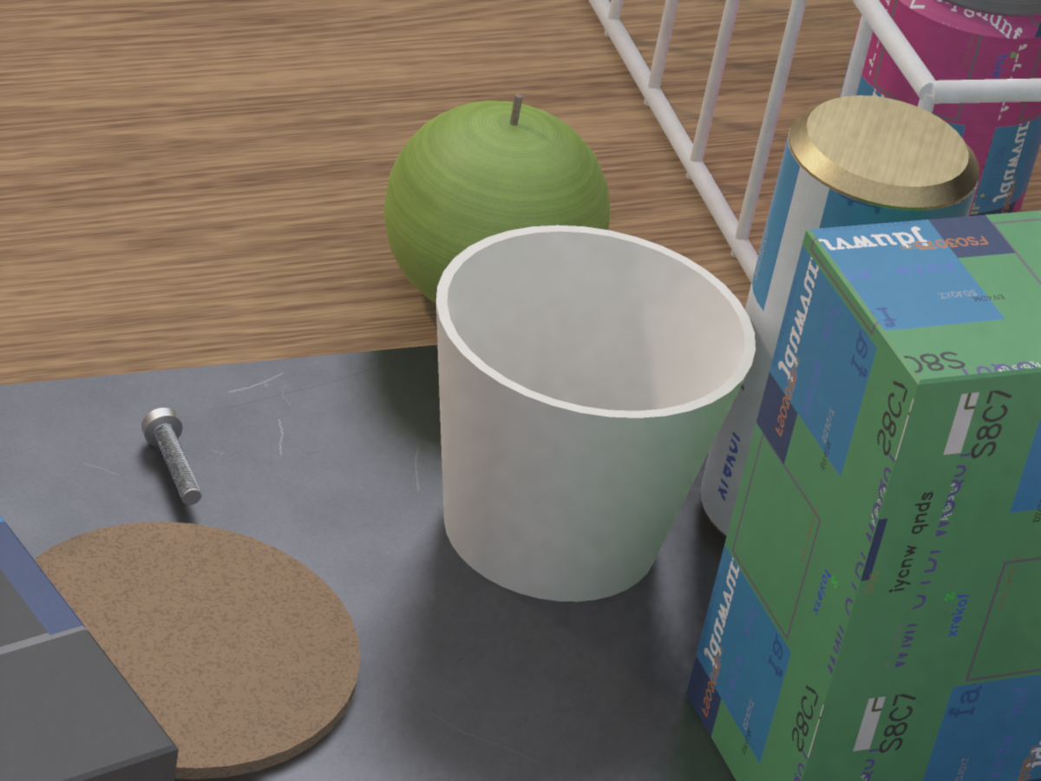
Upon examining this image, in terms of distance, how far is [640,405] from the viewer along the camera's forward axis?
930mm

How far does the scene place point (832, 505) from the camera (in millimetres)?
786

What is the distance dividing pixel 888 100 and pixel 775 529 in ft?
0.46

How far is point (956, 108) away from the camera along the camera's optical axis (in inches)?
39.49

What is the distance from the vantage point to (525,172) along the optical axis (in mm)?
964

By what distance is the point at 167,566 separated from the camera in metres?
0.88

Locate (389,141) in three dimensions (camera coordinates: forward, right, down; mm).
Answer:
(1079, -44, -84)

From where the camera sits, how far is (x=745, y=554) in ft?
2.74

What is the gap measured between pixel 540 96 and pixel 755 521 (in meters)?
0.33

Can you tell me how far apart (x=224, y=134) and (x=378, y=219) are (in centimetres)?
6.6

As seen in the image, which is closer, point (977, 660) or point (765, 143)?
point (977, 660)

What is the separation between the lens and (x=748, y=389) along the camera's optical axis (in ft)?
2.96

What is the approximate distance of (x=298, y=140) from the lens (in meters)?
1.07

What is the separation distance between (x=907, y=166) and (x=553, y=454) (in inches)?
4.84

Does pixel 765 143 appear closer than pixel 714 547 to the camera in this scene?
No

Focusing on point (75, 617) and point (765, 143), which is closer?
point (75, 617)

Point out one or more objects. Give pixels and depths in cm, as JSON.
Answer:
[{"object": "cup", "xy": [585, 344], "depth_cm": 92.9}]

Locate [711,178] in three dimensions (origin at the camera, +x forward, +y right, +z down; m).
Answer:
(1.079, 0.065, -0.072)
